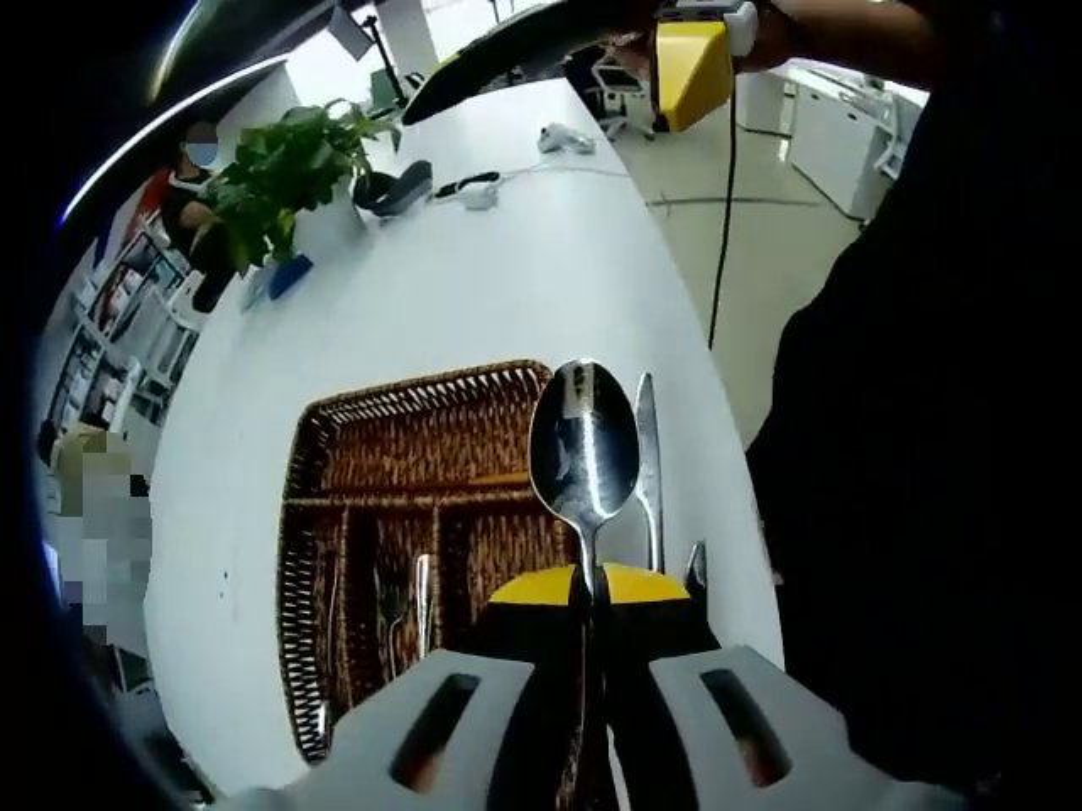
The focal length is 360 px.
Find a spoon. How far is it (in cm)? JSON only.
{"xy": [584, 435], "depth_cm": 12.6}
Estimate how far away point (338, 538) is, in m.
0.255
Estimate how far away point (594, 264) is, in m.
0.367
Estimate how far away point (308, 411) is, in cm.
27.1
